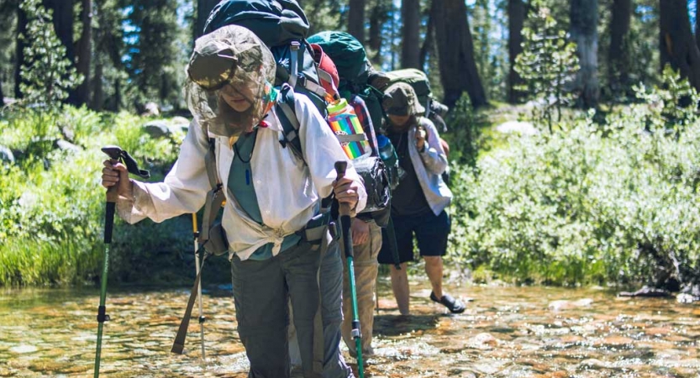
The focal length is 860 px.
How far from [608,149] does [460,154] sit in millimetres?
3815

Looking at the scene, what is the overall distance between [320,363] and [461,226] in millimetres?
8546

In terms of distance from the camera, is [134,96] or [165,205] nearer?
[165,205]

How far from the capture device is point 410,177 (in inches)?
309

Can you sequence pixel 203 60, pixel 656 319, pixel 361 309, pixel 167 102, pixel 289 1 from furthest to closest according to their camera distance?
pixel 167 102 → pixel 656 319 → pixel 361 309 → pixel 289 1 → pixel 203 60

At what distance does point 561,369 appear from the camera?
237 inches

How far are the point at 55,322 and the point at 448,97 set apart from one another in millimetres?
13820

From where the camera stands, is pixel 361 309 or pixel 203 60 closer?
pixel 203 60

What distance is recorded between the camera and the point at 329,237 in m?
4.05

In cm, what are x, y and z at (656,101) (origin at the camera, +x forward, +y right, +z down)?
(1339, 478, -137)

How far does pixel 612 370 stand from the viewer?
5949 millimetres

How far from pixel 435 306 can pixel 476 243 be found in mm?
2671

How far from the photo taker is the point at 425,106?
819cm

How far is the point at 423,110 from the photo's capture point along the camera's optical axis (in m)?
7.43

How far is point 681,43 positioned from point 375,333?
467 inches

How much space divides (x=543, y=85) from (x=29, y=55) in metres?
8.90

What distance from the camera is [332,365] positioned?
3975 millimetres

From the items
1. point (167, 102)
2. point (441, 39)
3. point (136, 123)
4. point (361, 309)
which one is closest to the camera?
point (361, 309)

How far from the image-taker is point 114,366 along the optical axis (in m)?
6.11

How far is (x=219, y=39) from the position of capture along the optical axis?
12.7 ft

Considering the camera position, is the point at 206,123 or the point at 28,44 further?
the point at 28,44

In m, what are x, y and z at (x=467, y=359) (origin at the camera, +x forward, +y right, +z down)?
(6.35, 0.87, 1.26)

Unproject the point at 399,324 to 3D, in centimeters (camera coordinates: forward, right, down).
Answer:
(789, 46, 125)
